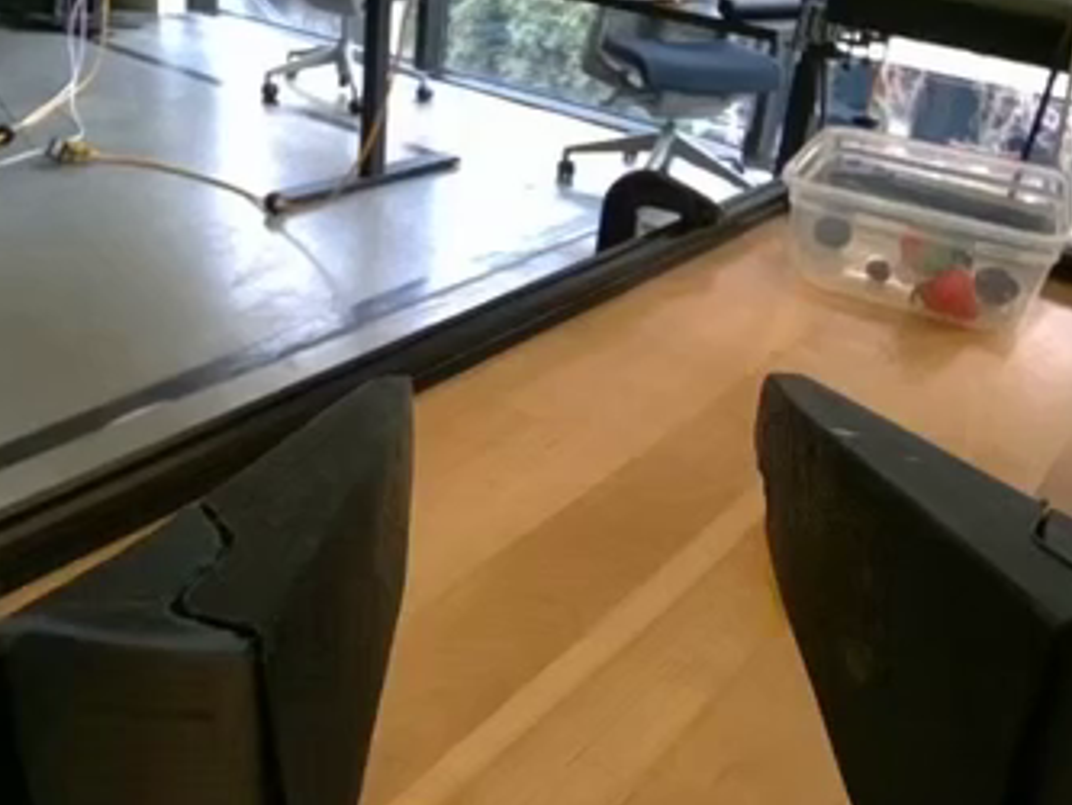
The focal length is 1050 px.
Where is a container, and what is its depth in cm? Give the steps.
Pixel: (931, 223)
Opposite edges: (790, 202), (1058, 257)
Span in pixels = √((1058 − 790)² + (257 − 202)²) = 274 px
True span ≈ 14.8 cm
Distance = focal length × true span / span in pixels = 1050 × 14.8 / 274 = 56.7 cm
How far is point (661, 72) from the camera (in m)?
2.957
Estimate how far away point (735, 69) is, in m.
2.862
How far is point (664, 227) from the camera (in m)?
0.693
